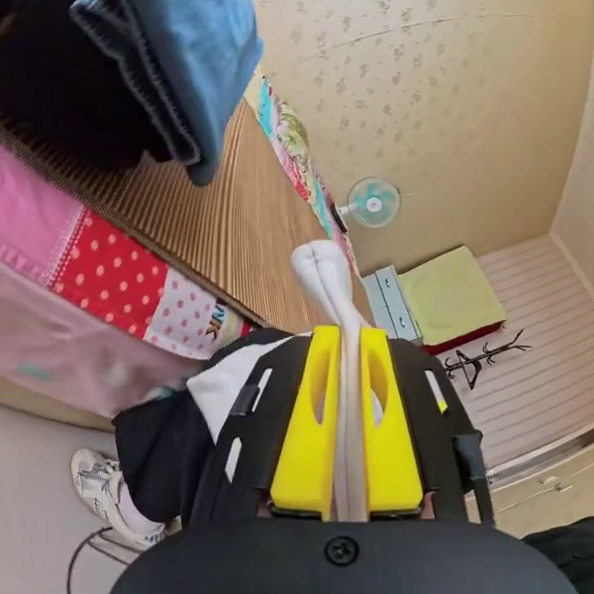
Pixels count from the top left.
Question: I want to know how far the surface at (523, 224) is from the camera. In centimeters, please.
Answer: 280.9 centimeters.

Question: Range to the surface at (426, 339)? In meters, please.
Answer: 2.872 meters.

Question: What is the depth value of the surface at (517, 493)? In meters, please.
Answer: 1.227 meters.

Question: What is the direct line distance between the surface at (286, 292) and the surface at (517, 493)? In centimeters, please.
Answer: 213.4 centimeters.

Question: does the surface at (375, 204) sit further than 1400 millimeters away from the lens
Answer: Yep.

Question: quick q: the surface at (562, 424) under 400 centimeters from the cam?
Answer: Yep.

